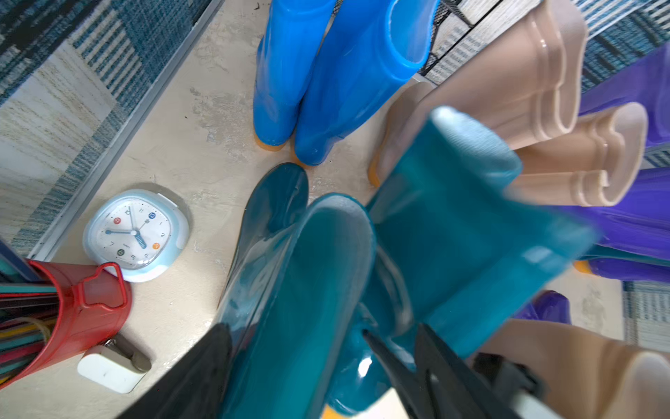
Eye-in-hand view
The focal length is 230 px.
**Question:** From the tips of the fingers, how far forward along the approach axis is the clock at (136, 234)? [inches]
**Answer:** 7.1 inches

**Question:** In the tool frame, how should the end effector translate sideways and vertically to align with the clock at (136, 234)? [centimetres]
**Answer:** left by 23.0 centimetres, down by 7.4 centimetres

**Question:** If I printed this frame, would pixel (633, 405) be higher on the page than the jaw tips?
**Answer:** no

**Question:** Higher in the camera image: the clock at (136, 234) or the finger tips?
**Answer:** the clock at (136, 234)

